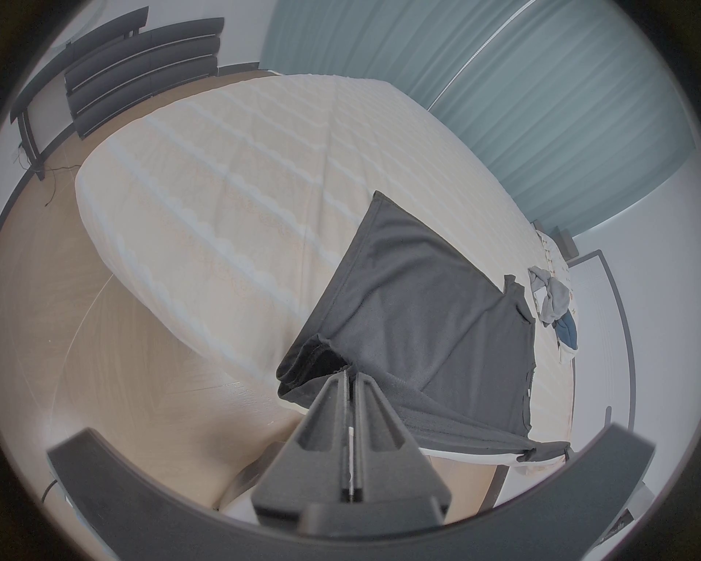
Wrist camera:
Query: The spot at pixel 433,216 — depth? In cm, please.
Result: 35.4
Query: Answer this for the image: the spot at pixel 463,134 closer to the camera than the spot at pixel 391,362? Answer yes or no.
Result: no
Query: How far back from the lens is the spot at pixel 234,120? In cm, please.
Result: 23.0
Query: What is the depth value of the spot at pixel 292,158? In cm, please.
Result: 25.1
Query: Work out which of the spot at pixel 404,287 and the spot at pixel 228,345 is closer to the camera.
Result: spot at pixel 228,345
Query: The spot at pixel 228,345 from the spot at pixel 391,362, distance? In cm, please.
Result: 16.9
